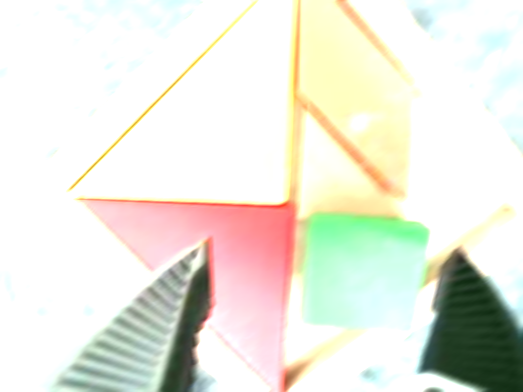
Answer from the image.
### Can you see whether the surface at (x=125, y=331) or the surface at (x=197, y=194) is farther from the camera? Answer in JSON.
{"answer": "surface at (x=197, y=194)"}

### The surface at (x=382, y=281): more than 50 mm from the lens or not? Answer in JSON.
{"answer": true}

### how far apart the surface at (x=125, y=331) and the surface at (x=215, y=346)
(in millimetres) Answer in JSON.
{"answer_mm": 60}

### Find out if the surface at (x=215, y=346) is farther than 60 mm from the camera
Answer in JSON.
{"answer": true}

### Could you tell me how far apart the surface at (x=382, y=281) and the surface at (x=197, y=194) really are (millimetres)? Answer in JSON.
{"answer_mm": 58}

